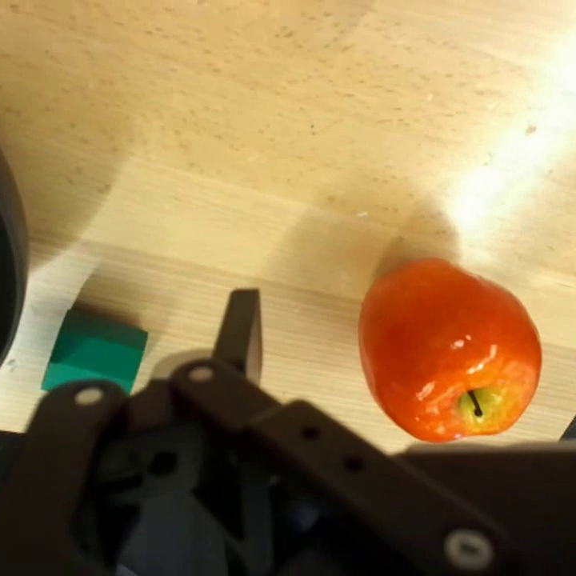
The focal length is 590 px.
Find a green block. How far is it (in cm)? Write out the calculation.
Location: (100, 345)
Edge pixels: (54, 348), (137, 372)
Apparent span = sqrt((137 - 54)^2 + (372 - 348)^2) = 86 px
Physical span ≈ 3.6 cm
Depth = focal length * physical span / apparent span = 590 * 3.6 / 86 = 24.7 cm
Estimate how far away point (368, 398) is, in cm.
33.9
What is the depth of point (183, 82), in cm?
24.0
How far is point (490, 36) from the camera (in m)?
0.25
